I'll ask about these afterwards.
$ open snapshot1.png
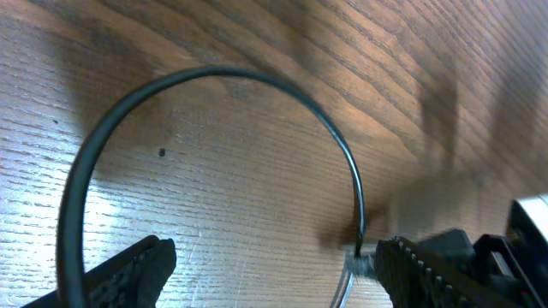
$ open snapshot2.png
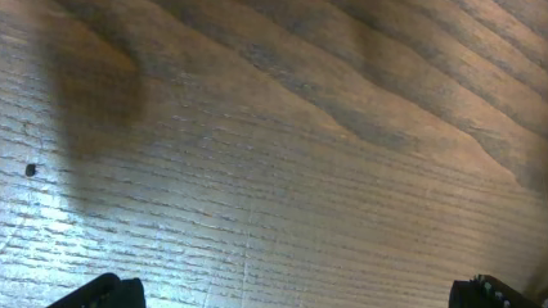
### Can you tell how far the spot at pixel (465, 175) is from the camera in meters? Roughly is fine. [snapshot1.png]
Roughly 0.25 metres.

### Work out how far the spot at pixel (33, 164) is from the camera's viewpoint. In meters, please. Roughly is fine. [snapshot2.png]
0.13 metres.

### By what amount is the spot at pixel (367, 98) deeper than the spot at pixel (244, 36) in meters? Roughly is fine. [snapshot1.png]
Close to 0.04 metres.

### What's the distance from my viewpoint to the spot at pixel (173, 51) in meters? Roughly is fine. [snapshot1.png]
Looks like 0.12 metres.

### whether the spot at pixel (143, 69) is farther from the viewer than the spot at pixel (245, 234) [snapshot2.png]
no

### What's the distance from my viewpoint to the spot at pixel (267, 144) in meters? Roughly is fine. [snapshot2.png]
0.14 metres or so.

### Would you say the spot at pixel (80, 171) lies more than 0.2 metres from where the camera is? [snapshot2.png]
no

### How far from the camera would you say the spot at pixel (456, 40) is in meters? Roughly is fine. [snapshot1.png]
Looks like 0.20 metres.

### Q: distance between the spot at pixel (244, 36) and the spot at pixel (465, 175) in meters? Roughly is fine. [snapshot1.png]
Somewhere around 0.24 metres.

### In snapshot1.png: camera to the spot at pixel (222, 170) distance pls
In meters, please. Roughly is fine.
It's roughly 0.15 metres from the lens.

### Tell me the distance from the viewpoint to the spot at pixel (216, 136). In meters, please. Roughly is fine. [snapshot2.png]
Approximately 0.14 metres.

